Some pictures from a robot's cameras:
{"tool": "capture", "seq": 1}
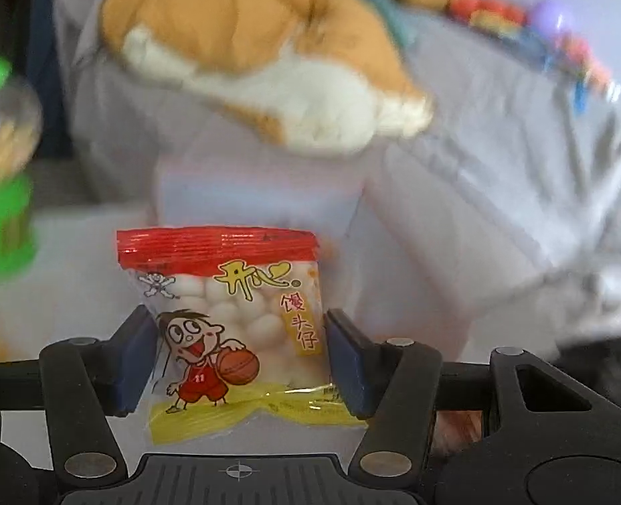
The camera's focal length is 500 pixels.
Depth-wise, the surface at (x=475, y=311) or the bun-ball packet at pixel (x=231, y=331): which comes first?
The bun-ball packet at pixel (x=231, y=331).
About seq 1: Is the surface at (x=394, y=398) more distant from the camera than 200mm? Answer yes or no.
No.
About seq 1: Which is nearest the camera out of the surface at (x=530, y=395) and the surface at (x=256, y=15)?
The surface at (x=530, y=395).
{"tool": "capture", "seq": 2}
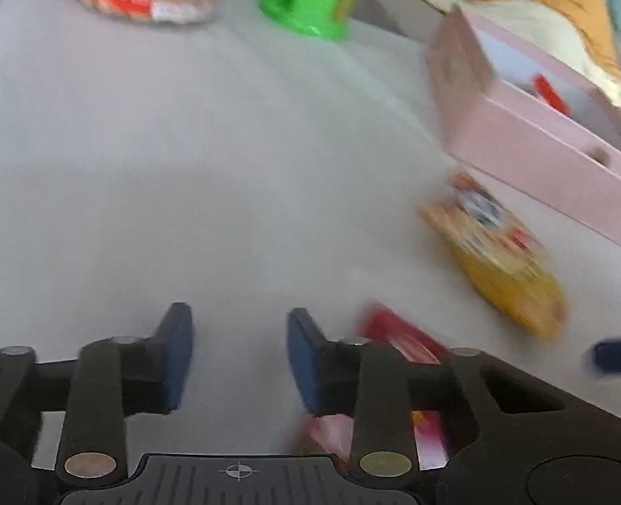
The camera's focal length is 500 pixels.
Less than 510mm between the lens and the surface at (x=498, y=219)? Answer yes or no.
Yes.
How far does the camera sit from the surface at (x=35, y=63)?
About 230mm.
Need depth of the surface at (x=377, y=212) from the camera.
About 259mm.
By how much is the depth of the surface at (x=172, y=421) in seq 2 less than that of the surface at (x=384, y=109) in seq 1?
860mm.
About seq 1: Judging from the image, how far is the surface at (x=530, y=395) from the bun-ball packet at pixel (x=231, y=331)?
About 80mm.
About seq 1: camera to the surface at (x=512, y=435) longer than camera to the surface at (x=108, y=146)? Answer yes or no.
No.
